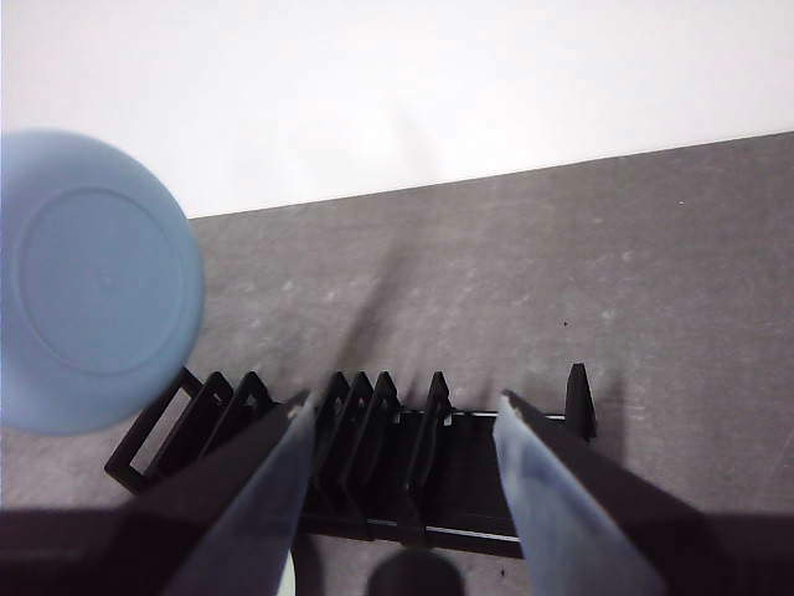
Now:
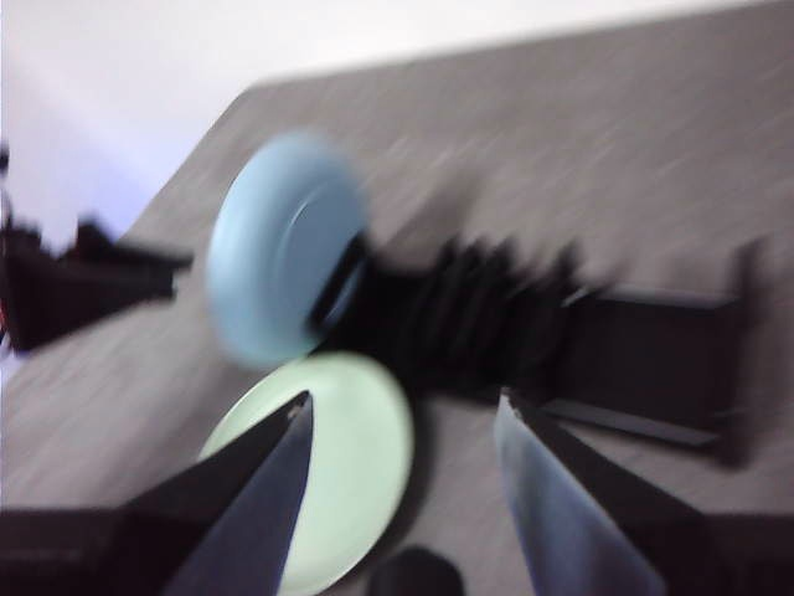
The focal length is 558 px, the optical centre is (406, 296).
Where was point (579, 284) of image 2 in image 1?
[453, 407]
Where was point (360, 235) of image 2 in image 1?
[248, 373]
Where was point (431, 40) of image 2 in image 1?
[315, 194]
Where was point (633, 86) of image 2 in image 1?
[486, 235]
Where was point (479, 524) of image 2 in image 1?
out of view
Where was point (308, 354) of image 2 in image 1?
hidden
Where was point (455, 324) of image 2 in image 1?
[339, 455]
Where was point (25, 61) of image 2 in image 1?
out of view
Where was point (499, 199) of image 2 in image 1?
[380, 333]
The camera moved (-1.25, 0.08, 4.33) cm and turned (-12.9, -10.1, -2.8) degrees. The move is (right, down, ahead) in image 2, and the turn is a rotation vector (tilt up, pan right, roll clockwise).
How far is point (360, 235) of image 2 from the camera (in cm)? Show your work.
In image 1: (248, 373)
Lens distortion: small
Corrected for the turn = (248, 373) rotated by (12.9, 10.1, 2.8) degrees = (351, 241)
Shift in x = 351 - 360 = -9 px, too small to triangulate
Estimated depth ≈ 49.8 cm
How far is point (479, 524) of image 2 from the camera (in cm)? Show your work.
In image 1: out of view, so can't triangulate
Estimated depth ≈ 38.1 cm
